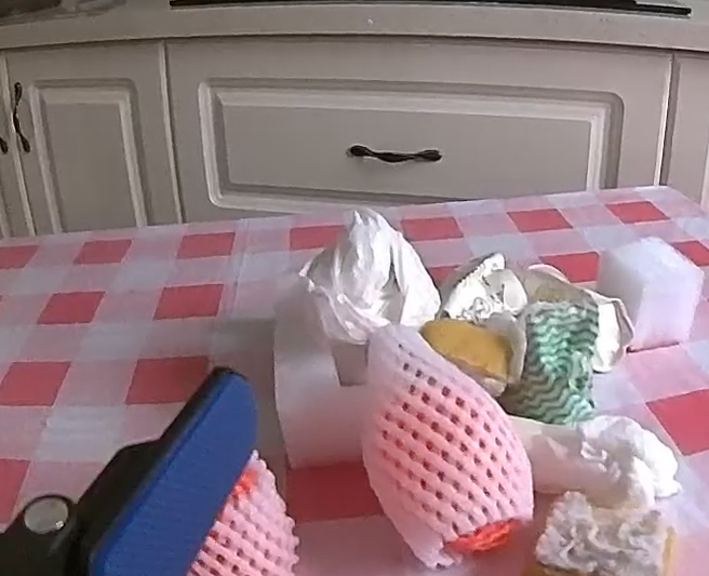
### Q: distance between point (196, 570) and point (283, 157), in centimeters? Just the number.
77

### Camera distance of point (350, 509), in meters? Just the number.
0.35

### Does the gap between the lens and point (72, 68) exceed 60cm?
Yes

